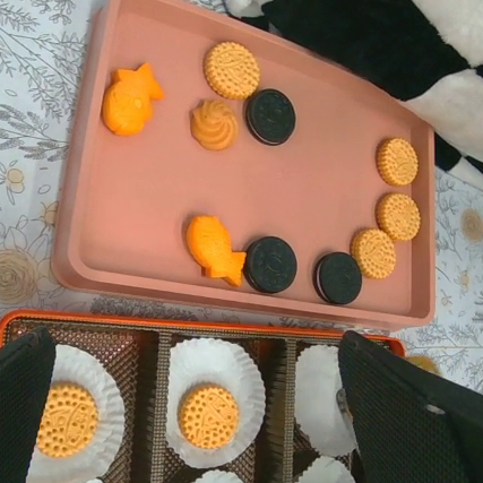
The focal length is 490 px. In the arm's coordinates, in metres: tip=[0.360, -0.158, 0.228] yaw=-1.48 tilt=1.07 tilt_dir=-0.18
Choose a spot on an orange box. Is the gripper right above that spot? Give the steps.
Orange box: pixel (83, 319)
Going straight down, the gripper lands at: (67, 340)
Error right in the image ~ -0.001 m
Error up in the image ~ 0.012 m
Image right, in the arm's axes = (cos(yaw), sin(yaw)) = (cos(-1.48), sin(-1.48)) = (0.091, -0.996)
Image up, in the arm's axes = (-sin(yaw), cos(yaw)) = (0.996, 0.091)
Move = error right * image right + error up * image up = -0.001 * (0.091, -0.996) + 0.012 * (0.996, 0.091) = (0.012, 0.002) m
Target = tip + move = (0.360, -0.158) + (0.012, 0.002) = (0.372, -0.156) m
Distance to move = sqrt(0.012**2 + 0.002**2) = 0.012 m
Lined up (within 0.02 m)? 0.012 < 0.02, so yes
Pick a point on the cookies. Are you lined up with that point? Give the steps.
Cookies: pixel (231, 69)
Going straight down, the gripper lands at: (67, 340)
Error right in the image ~ 0.117 m
Error up in the image ~ 0.220 m
Image right, in the arm's axes = (cos(yaw), sin(yaw)) = (cos(-1.48), sin(-1.48)) = (0.091, -0.996)
Image up, in the arm's axes = (-sin(yaw), cos(yaw)) = (0.996, 0.091)
Move = error right * image right + error up * image up = 0.117 * (0.091, -0.996) + 0.220 * (0.996, 0.091) = (0.230, -0.097) m
Target = tip + move = (0.360, -0.158) + (0.230, -0.097) = (0.590, -0.255) m
Distance to move = sqrt(0.230**2 + (-0.097)**2) = 0.250 m
Lined up (within 0.02 m)? 0.250 >= 0.02, so no
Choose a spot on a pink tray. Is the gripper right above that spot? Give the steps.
Pink tray: pixel (141, 215)
Going straight down, the gripper lands at: (67, 340)
Error right in the image ~ 0.049 m
Error up in the image ~ 0.093 m
Image right, in the arm's axes = (cos(yaw), sin(yaw)) = (cos(-1.48), sin(-1.48)) = (0.091, -0.996)
Image up, in the arm's axes = (-sin(yaw), cos(yaw)) = (0.996, 0.091)
Move = error right * image right + error up * image up = 0.049 * (0.091, -0.996) + 0.093 * (0.996, 0.091) = (0.097, -0.040) m
Target = tip + move = (0.360, -0.158) + (0.097, -0.040) = (0.457, -0.198) m
Distance to move = sqrt(0.097**2 + (-0.040)**2) = 0.105 m
Lined up (within 0.02 m)? 0.105 >= 0.02, so no
